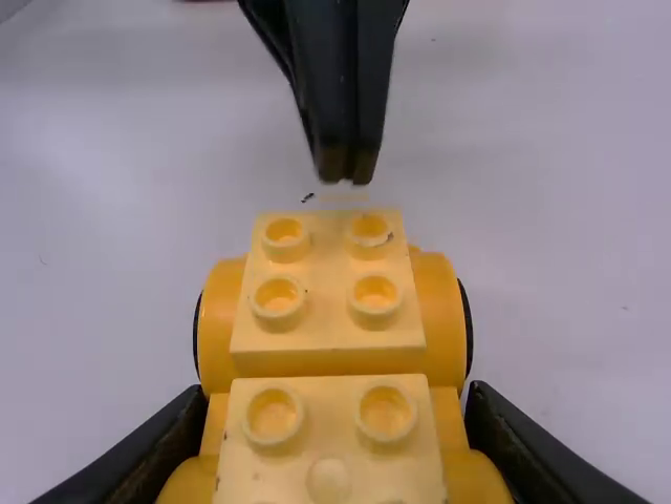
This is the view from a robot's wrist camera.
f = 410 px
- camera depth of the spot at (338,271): 78 mm
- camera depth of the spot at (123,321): 125 mm
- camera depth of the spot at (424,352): 69 mm
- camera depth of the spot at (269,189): 164 mm
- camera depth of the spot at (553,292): 125 mm
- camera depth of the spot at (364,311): 69 mm
